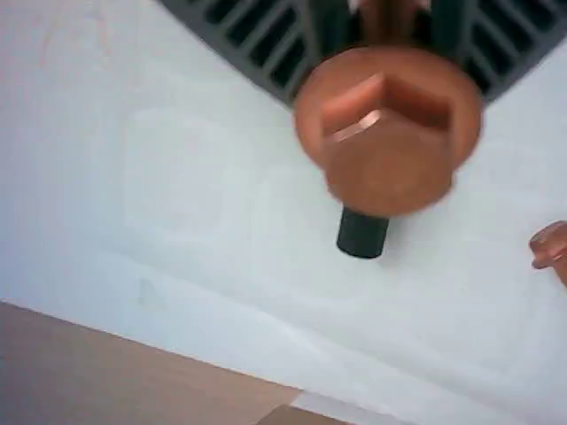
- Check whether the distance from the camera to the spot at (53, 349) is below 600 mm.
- yes
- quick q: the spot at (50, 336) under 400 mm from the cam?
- yes
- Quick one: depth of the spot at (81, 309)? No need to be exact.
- approx. 250 mm
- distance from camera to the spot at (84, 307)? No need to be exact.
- approx. 251 mm
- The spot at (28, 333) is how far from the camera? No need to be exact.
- approx. 237 mm
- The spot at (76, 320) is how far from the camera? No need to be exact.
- approx. 247 mm
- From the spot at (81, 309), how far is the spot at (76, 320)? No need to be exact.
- approx. 7 mm
